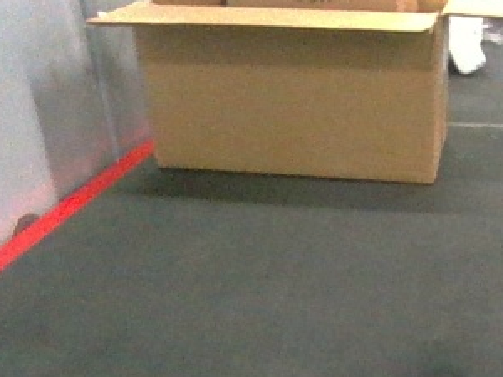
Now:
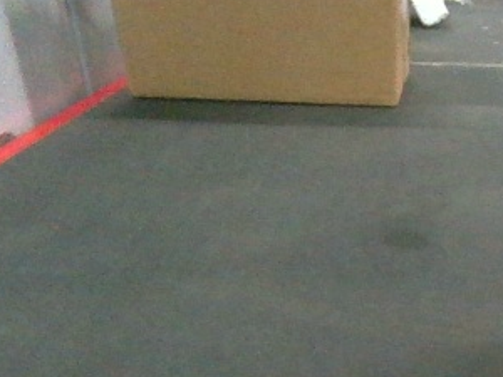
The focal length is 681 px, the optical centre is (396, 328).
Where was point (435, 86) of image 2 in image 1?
[473, 155]
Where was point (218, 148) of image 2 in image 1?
[245, 239]
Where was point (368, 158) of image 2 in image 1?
[403, 255]
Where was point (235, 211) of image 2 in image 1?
[260, 330]
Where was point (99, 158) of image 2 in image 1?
[121, 250]
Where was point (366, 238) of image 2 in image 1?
[401, 373]
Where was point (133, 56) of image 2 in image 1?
[161, 128]
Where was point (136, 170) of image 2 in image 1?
[158, 267]
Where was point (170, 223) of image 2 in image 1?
[190, 345]
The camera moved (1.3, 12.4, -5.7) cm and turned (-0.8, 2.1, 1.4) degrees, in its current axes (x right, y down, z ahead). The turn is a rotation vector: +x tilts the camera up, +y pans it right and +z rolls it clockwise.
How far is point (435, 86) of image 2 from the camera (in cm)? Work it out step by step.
In image 1: (473, 155)
Lens distortion: small
Without the rotation = (473, 155) rotated by (0.8, -2.1, -1.4) degrees = (444, 144)
Parallax in y = 144 - 86 = 58 px
Pixels from centre = 144 - 328 = -184 px
Depth = (focal length × move down - pixels from centre × move ahead) / parallax = (681 × 12.4 - (-184) × (-5.7)) / 58 = (8444.4 - 1048.8) / 58 = 7395.6 / 58 = 127.5 cm
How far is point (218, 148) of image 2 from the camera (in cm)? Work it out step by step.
In image 1: (245, 239)
Lens distortion: small
Without the rotation = (245, 239) rotated by (0.8, -2.1, -1.4) degrees = (216, 233)
Parallax in y = 233 - 148 = 85 px
Pixels from centre = 233 - 328 = -95 px
Depth = (focal length × move down - pixels from centre × move ahead) / parallax = (681 × 12.4 - (-95) × (-5.7)) / 85 = (8444.4 - 541.5) / 85 = 7902.9 / 85 = 93.0 cm
